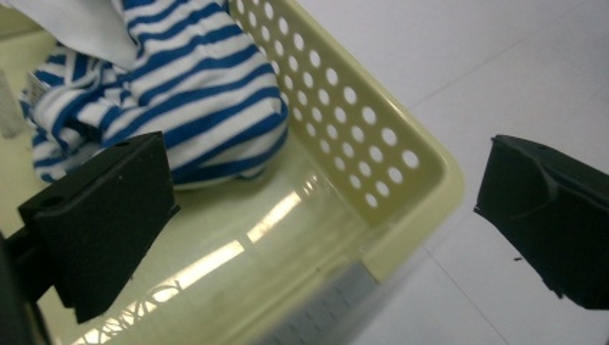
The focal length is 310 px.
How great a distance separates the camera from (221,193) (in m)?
0.196

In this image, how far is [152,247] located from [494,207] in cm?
16.7

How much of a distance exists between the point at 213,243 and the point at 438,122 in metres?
0.201

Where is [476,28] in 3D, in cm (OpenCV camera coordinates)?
(18.8, -15.9, 34.0)

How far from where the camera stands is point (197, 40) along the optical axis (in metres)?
0.186

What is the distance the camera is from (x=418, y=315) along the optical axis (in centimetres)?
18.2

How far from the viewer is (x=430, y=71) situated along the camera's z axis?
291 millimetres

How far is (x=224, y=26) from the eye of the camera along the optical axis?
199mm

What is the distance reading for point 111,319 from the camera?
0.510 ft

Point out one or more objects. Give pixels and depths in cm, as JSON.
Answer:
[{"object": "striped garment", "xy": [187, 92], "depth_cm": 16.7}, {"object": "basket wall", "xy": [359, 135], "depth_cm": 17.1}]

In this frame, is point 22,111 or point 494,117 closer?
point 22,111

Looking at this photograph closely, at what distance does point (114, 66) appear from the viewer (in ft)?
0.663

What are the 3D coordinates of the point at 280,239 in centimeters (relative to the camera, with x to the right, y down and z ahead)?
(-1.4, 4.0, 18.9)

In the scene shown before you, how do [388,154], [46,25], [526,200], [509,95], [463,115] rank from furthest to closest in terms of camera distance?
[509,95], [463,115], [46,25], [388,154], [526,200]

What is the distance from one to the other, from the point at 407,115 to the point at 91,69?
206 millimetres

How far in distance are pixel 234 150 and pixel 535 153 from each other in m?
0.135

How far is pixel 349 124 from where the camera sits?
17.3cm

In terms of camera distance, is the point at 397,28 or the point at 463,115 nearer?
the point at 463,115
